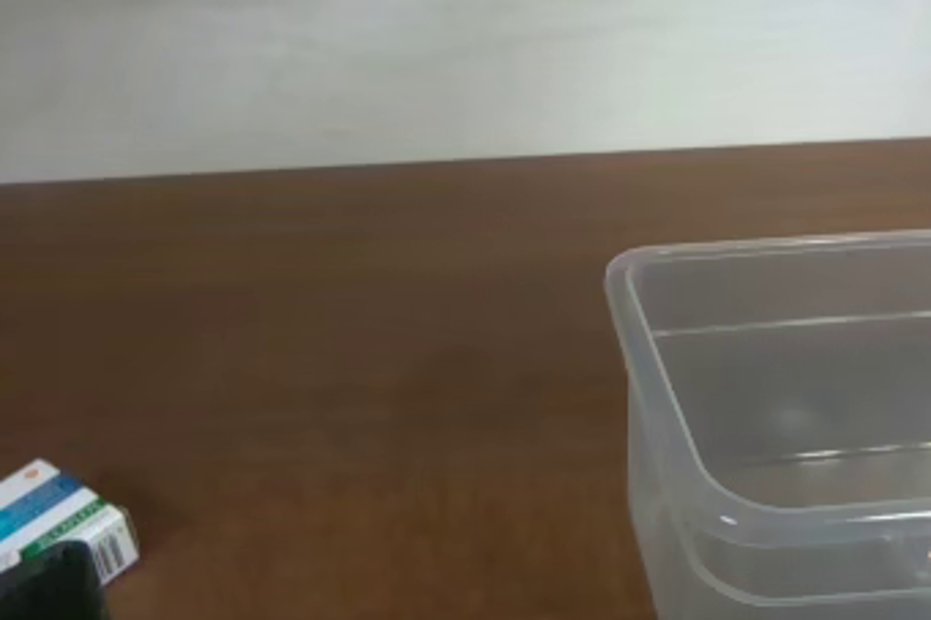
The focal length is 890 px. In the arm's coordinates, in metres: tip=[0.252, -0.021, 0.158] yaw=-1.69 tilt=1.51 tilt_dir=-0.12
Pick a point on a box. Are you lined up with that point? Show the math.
Box: pixel (39, 512)
Spot straight below the gripper: below the picture
Gap right in the picture ≈ -0.172 m
Gap up in the picture ≈ 0.155 m
Picture right, in the arm's axes = (cos(yaw), sin(yaw)) = (cos(-1.69), sin(-1.69)) = (-0.119, -0.993)
Picture up, in the arm's axes = (-sin(yaw), cos(yaw)) = (0.993, -0.119)
Move = gap right * picture right + gap up * picture up = -0.172 * (-0.119, -0.993) + 0.155 * (0.993, -0.119) = (0.174, 0.152) m
New position = tip + move = (0.252, -0.021) + (0.174, 0.152) = (0.426, 0.131) m
Distance to move = sqrt(0.174^2 + 0.152^2) = 0.231 m
Lined up (within 0.02 m)? 0.231 >= 0.02, so no
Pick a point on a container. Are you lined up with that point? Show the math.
Container: pixel (913, 391)
Spot straight below the gripper: below the picture
Gap right in the picture ≈ 0.145 m
Gap up in the picture ≈ 0.215 m
Picture right, in the arm's axes = (cos(yaw), sin(yaw)) = (cos(-1.69), sin(-1.69)) = (-0.119, -0.993)
Picture up, in the arm's axes = (-sin(yaw), cos(yaw)) = (0.993, -0.119)
Move = gap right * picture right + gap up * picture up = 0.145 * (-0.119, -0.993) + 0.215 * (0.993, -0.119) = (0.196, -0.170) m
New position = tip + move = (0.252, -0.021) + (0.196, -0.170) = (0.448, -0.191) m
Distance to move = sqrt(0.196^2 + (-0.170)^2) = 0.259 m
Lined up (within 0.02 m)? 0.259 >= 0.02, so no
